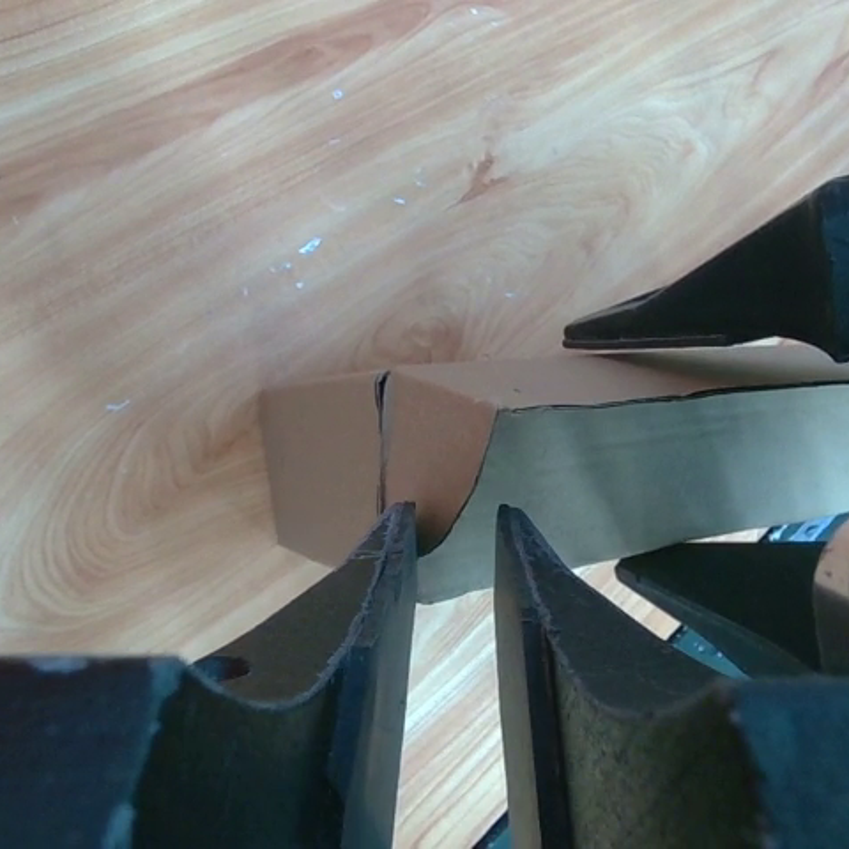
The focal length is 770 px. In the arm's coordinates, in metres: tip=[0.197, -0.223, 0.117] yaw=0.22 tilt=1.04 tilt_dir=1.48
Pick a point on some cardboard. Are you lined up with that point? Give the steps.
Cardboard: at (653, 450)
Where the gripper would land if lowered straight down: (345, 511)
Offset right in the image ≈ 0.058 m
Offset up in the image ≈ 0.016 m
Image right, in the arm's axes = (cos(yaw), sin(yaw)) = (cos(0.22), sin(0.22)) = (0.976, 0.218)
Image up, in the arm's axes = (-sin(yaw), cos(yaw)) = (-0.218, 0.976)
Move = offset right × image right + offset up × image up = 0.058 × (0.976, 0.218) + 0.016 × (-0.218, 0.976) = (0.053, 0.028) m
Goal = tip + move = (0.197, -0.223) + (0.053, 0.028) = (0.250, -0.195) m
Length of the move = √(0.053² + 0.028²) = 0.060 m
Lined up (within 0.02 m)? 0.060 ≥ 0.02, so no
